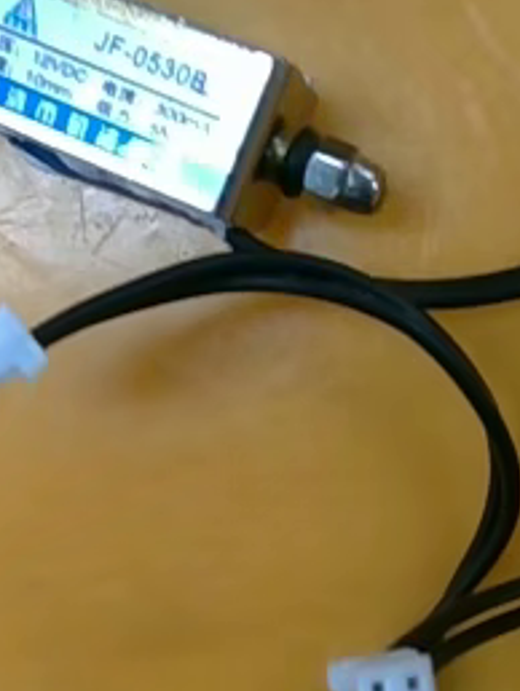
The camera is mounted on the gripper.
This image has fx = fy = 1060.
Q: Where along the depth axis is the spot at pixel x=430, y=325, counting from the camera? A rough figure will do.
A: 9cm
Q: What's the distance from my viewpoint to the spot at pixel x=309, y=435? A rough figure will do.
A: 10cm
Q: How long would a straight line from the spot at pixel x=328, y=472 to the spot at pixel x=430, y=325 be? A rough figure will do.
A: 2cm
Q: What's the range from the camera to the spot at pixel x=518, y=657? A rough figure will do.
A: 10cm
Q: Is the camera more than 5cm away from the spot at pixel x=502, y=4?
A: Yes
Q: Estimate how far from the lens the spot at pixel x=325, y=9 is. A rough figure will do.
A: 10cm
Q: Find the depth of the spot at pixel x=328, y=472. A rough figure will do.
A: 10cm
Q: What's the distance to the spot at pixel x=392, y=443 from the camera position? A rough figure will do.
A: 10cm
